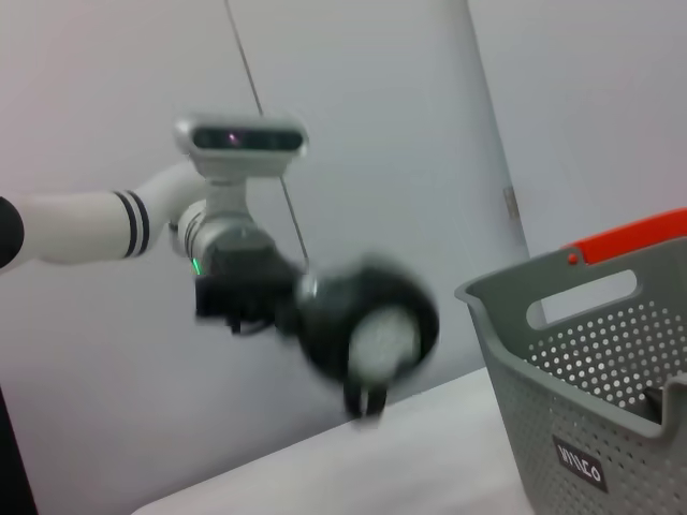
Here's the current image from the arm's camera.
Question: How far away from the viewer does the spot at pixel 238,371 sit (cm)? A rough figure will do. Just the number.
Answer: 84

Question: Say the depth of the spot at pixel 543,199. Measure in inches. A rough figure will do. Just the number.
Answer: 34

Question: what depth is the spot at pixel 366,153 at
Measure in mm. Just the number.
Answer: 849

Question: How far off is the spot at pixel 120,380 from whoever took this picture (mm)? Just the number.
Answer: 807

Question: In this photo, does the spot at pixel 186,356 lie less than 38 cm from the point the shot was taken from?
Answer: no

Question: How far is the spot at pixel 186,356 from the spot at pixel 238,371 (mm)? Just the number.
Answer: 69

